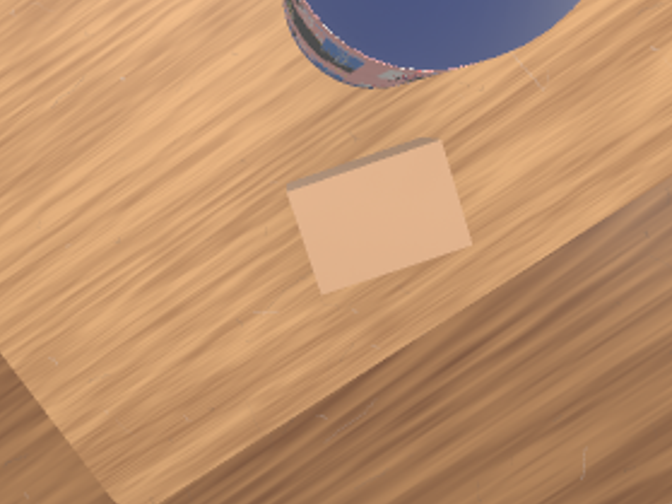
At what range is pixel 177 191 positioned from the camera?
30.1 cm

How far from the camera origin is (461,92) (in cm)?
30.2

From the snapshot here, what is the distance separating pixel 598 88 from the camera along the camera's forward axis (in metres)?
0.305

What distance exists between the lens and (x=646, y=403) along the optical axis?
326 mm

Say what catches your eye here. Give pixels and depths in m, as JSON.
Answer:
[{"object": "block", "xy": [379, 213], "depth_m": 0.269}]

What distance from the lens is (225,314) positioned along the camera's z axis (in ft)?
1.015

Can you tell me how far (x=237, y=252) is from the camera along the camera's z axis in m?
0.306
